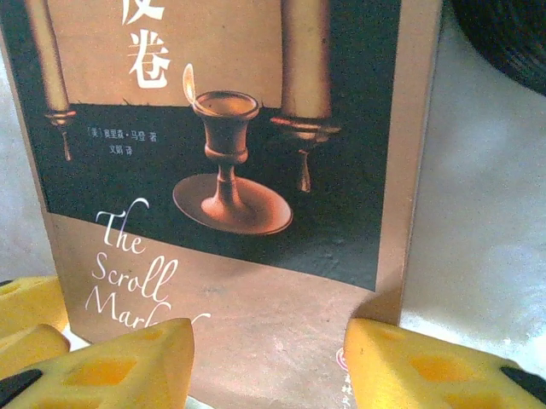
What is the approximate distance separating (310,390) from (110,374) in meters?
0.062

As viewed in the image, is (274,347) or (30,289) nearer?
(274,347)

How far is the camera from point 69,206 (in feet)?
0.439

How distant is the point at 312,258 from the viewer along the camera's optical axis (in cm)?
8.9

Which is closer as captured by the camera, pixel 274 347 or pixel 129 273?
pixel 274 347

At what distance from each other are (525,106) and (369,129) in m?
0.034

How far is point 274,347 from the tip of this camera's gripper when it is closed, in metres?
0.015

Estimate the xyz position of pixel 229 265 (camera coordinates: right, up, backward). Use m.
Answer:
(-0.013, -0.017, -0.102)

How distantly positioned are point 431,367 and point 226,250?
0.060 m

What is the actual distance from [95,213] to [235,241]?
0.064 meters

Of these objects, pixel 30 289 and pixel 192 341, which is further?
pixel 30 289

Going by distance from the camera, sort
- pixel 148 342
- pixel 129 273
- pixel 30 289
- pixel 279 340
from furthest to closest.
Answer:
pixel 30 289 → pixel 129 273 → pixel 279 340 → pixel 148 342

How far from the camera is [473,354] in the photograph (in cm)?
7.0

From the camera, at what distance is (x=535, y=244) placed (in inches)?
3.10

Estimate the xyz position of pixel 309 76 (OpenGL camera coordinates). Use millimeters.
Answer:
(8, 30, -77)

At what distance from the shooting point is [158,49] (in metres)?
0.093

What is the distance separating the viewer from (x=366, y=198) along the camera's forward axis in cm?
7.8

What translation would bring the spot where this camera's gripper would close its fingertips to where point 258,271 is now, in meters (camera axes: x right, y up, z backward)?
(-0.005, 0.017, -0.005)

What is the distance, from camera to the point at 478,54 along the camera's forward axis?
73mm

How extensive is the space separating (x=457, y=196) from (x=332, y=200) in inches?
1.25

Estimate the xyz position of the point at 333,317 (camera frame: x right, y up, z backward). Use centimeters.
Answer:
(1.7, -3.0, -9.2)

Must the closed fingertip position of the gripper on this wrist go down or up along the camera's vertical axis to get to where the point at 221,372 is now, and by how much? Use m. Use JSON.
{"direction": "down", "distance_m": 0.024}

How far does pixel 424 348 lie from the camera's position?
0.073 meters

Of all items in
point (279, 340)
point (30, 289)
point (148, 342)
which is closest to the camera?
point (148, 342)

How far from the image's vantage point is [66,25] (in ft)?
0.345

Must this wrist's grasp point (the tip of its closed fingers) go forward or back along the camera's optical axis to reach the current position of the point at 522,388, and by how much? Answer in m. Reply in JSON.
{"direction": "back", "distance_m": 0.035}

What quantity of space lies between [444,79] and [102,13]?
9.6cm
